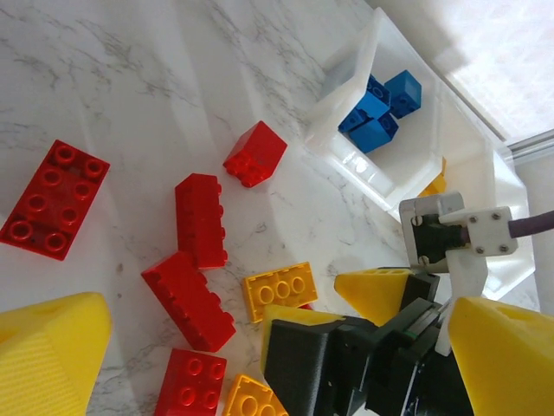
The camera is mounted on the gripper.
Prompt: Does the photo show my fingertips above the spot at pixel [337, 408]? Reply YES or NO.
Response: YES

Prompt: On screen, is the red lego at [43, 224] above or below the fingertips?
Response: above

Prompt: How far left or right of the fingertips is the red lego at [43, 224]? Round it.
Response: 13 centimeters to the left

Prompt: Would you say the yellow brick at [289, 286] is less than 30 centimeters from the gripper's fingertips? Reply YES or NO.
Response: YES

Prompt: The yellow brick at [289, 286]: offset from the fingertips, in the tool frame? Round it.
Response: 1 centimeter to the right; 11 centimeters down; 13 centimeters forward

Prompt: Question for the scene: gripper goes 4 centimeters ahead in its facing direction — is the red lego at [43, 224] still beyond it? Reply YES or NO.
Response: YES

